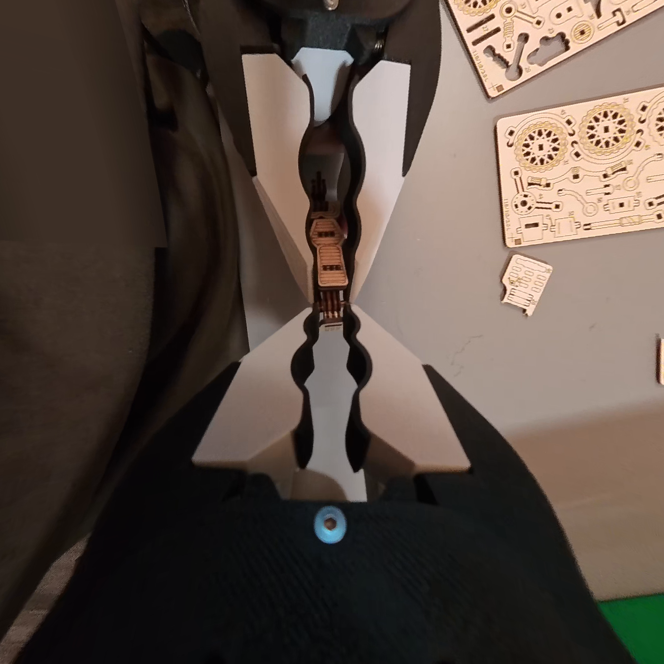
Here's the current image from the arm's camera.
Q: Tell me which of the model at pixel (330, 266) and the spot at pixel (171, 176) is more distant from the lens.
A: The spot at pixel (171, 176) sits farther back.
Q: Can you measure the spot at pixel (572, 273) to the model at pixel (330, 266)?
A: My estimate is 18.2 centimeters.
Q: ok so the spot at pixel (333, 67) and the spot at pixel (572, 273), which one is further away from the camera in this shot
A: My answer is the spot at pixel (572, 273).
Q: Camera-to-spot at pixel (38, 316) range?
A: 11.1 centimeters or so.
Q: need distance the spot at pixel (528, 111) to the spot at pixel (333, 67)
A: Best guess: 15.9 centimeters.
